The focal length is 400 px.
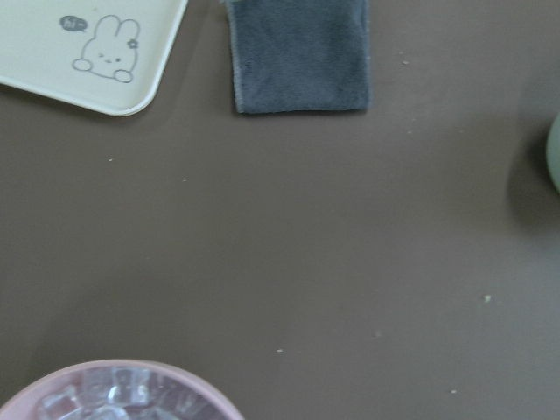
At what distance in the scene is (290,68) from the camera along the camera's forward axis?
370 mm

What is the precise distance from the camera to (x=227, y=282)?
0.349 meters

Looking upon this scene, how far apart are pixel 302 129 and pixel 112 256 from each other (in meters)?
0.203

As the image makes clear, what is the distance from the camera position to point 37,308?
35.1cm

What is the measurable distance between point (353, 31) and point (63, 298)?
35.2cm

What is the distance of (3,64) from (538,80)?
0.500m

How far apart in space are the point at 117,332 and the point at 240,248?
0.126 metres

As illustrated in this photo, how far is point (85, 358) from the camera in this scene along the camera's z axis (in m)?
0.344

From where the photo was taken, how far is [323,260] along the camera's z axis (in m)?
0.349

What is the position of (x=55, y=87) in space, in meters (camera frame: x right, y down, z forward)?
(-0.211, -0.113, 0.378)

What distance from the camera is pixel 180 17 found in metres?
0.387

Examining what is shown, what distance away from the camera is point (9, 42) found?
1.271 ft

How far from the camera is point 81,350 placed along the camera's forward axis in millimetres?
345

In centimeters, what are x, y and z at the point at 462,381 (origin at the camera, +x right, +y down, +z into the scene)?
(14.8, 14.2, 33.1)

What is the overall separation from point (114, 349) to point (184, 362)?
0.061 metres

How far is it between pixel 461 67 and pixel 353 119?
4.39 inches

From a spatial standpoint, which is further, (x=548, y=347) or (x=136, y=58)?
(x=136, y=58)

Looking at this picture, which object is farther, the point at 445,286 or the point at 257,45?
the point at 257,45

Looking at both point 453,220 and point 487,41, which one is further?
point 487,41

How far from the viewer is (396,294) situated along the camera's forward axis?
1.125ft

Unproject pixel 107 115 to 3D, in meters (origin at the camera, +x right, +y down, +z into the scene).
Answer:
(-0.161, -0.086, 0.375)
